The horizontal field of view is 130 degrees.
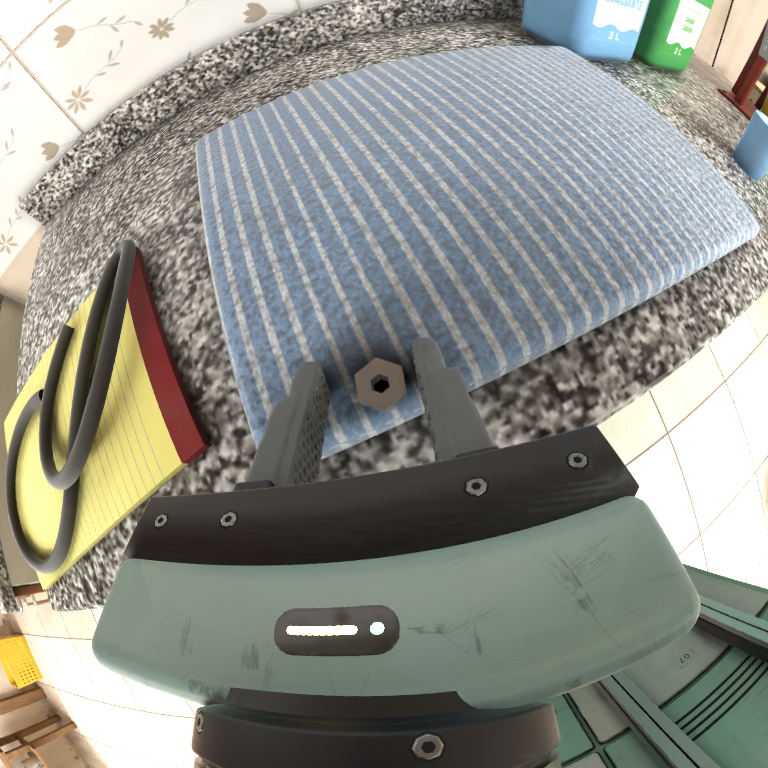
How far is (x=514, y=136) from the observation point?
19.1 centimetres

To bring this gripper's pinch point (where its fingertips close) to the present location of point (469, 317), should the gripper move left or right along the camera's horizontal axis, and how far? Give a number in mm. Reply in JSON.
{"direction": "right", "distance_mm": 49}

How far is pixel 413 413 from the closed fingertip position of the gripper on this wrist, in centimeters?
3.1

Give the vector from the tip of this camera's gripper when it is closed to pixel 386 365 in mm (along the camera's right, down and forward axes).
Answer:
(8, -1, -2)

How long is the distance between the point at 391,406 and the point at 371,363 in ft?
0.070

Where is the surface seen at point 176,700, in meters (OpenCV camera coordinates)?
(-0.952, 1.451, 0.844)

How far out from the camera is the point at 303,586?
46 mm

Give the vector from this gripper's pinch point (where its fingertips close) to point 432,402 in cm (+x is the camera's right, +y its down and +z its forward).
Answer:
(2.2, 1.3, -4.8)

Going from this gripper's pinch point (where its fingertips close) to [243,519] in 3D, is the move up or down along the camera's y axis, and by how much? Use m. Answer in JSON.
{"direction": "down", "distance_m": 0.035}

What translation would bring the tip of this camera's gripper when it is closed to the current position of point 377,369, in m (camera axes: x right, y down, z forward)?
(0.004, 0.000, -0.001)

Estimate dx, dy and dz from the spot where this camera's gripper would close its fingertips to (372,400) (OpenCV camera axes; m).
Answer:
(0.002, 0.014, -0.004)

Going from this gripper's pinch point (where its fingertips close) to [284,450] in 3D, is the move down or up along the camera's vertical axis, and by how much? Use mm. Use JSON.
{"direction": "down", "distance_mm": 27}

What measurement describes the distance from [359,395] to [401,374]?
0.068 feet

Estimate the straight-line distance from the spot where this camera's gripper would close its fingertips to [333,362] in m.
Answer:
0.022

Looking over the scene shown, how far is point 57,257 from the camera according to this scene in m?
0.280

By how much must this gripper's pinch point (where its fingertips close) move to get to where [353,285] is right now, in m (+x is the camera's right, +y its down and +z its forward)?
(-0.010, -0.045, 0.021)

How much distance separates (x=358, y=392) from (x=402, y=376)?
0.81 inches

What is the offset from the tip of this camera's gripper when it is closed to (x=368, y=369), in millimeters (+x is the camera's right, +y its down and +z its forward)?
(0, 0, -1)

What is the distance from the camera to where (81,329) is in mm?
224

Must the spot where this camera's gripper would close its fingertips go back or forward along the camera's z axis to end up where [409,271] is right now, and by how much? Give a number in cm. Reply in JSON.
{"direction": "forward", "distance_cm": 1.9}
